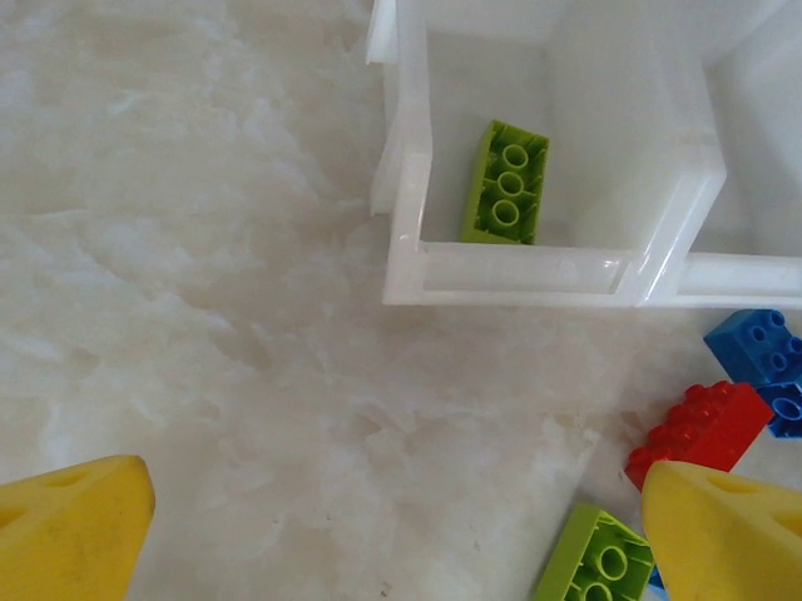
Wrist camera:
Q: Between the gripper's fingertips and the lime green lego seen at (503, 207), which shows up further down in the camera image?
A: the gripper's fingertips
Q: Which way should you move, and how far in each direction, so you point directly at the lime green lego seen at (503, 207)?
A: right by 0.051 metres / up by 0.009 metres
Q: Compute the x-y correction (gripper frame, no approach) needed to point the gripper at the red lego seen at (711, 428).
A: right by 0.141 metres / down by 0.074 metres
